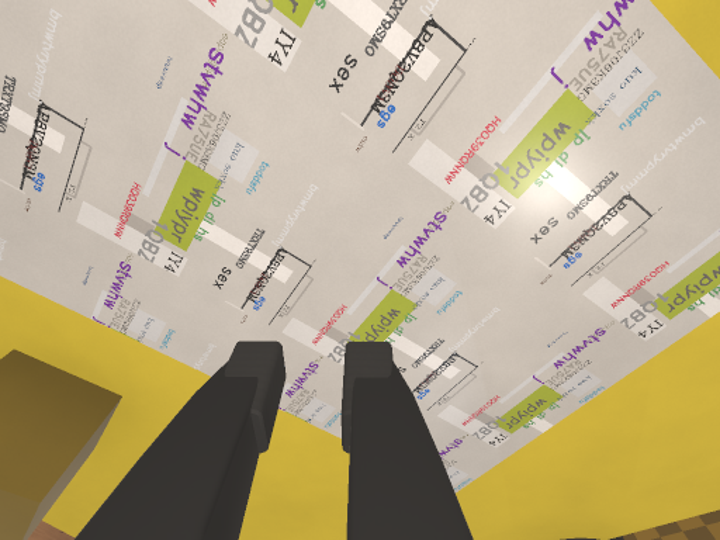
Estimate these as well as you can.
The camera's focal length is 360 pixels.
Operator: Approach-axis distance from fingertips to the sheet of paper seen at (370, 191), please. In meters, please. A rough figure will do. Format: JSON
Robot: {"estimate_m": 0.07}
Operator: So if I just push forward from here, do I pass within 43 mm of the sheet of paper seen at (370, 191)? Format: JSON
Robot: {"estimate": true}
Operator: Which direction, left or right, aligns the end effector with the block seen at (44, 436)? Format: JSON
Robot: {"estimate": "left"}
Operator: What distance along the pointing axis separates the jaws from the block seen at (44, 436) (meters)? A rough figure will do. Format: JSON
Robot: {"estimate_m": 0.04}
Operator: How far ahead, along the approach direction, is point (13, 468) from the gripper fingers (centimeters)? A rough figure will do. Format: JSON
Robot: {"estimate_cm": 2}
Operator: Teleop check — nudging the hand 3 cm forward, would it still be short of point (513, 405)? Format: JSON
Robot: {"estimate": true}
